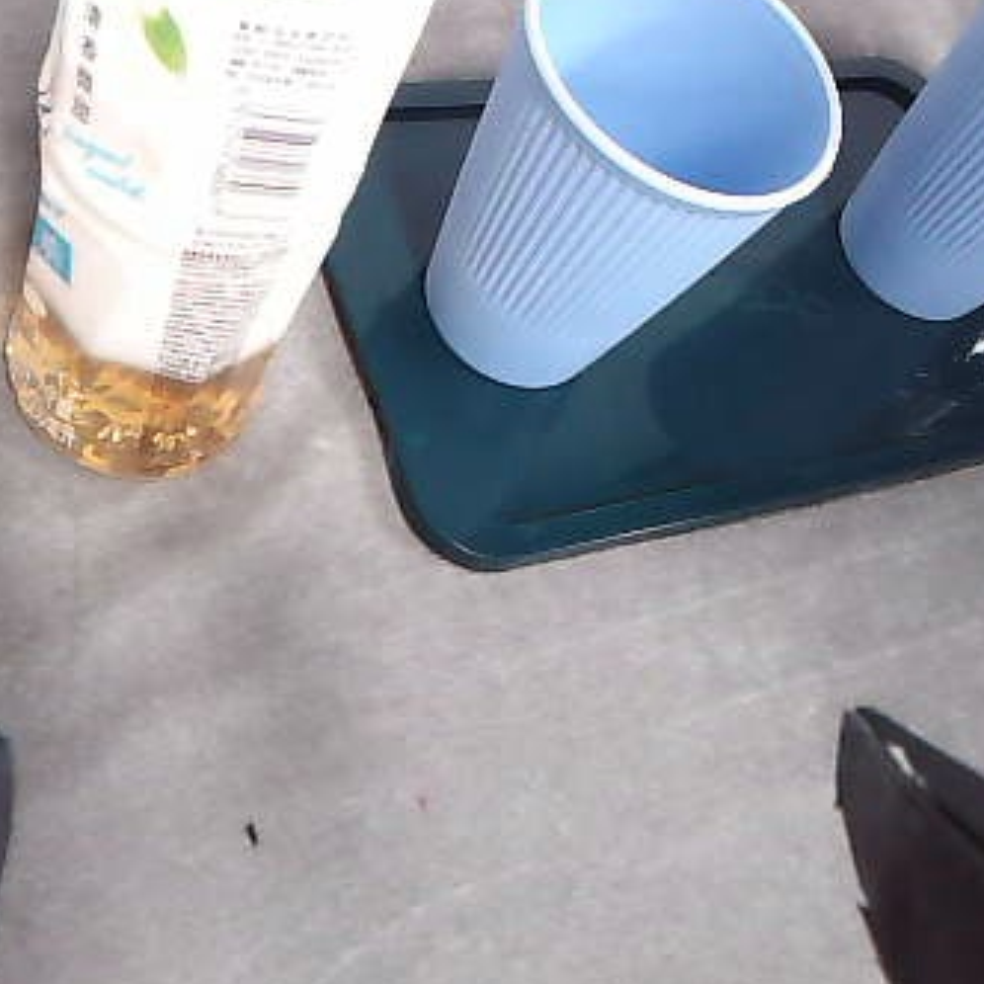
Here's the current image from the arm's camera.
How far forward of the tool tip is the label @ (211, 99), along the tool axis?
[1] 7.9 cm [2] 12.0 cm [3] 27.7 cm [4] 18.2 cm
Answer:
2
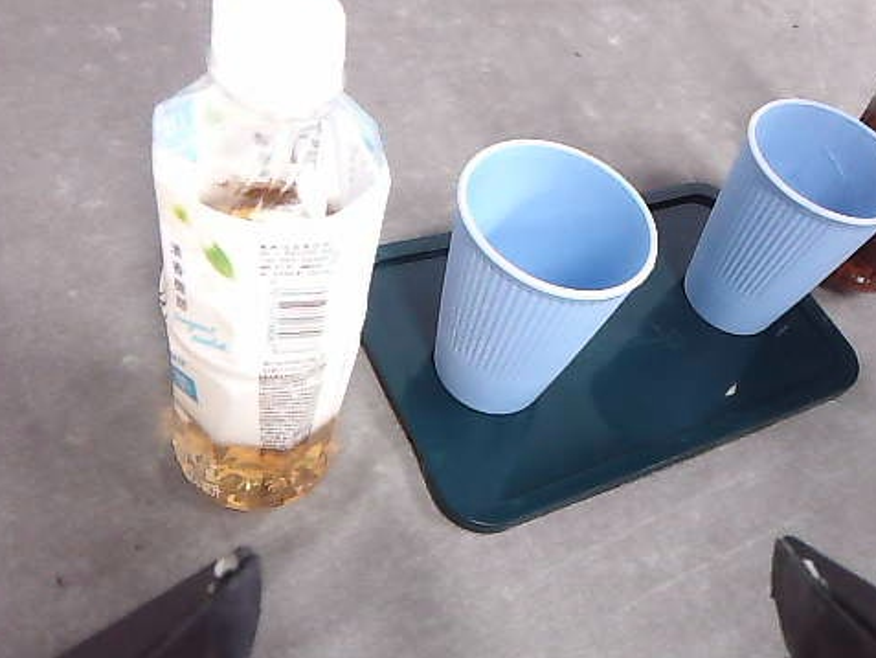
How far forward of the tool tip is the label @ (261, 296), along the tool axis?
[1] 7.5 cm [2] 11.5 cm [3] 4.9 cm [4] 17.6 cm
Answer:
2
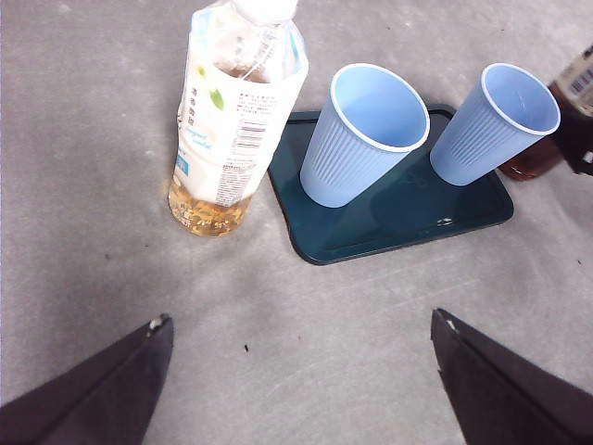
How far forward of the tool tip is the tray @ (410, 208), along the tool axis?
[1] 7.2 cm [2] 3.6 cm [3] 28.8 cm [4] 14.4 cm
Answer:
3
